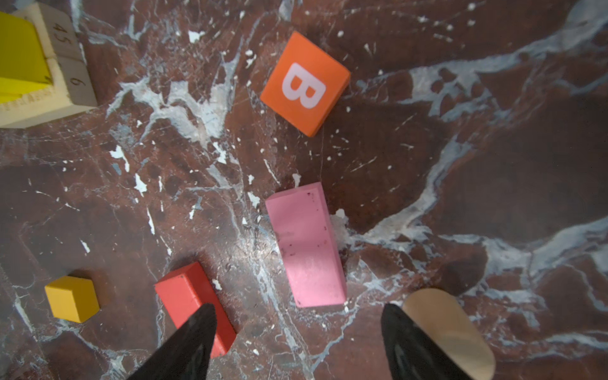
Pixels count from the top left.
Suppose a hand passes sideways just in front of the lens, blocking the pink brick at (x=306, y=244) earlier than the red brick at (x=191, y=296). From which side, left or right, did it enter?
right
Relative to the red brick at (x=191, y=296), is steering to the left a move toward or away from it?
toward
By the rule that equal-sized things look smaller with distance, which of two equal-sized objects at these positions would seem smallest, the orange cube at (x=304, y=82) or the red brick at (x=191, y=296)?
the red brick
Would the tan cylinder at (x=449, y=332) need a longer hook than the red brick at (x=191, y=296) to pull it in to the camera?
no
A gripper sweeps horizontally across the image from the left edge to the right edge. Which does it pass first, the orange cube at (x=304, y=82) or the tan cylinder at (x=449, y=332)?
the orange cube
If the tan cylinder at (x=449, y=332) swapped spots with whatever lies at the centre of the frame, would the tan cylinder at (x=449, y=332) head right or left?
left
